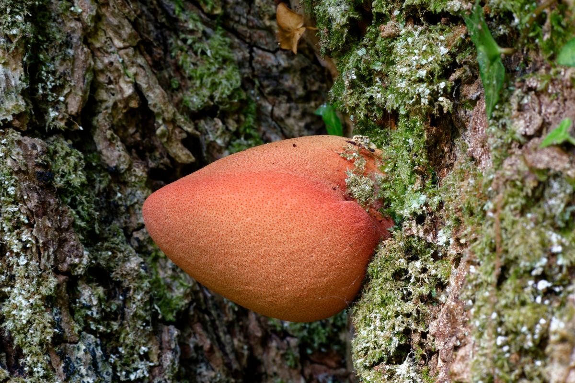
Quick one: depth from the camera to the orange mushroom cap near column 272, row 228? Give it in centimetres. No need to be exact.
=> Roughly 27 centimeters
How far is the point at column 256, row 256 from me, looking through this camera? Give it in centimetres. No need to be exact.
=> Roughly 27 centimeters
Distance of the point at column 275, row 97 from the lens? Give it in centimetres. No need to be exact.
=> Roughly 40 centimeters
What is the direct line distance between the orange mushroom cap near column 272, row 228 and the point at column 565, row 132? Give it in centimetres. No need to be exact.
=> Roughly 11 centimeters
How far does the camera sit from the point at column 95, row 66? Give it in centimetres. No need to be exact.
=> Roughly 35 centimeters
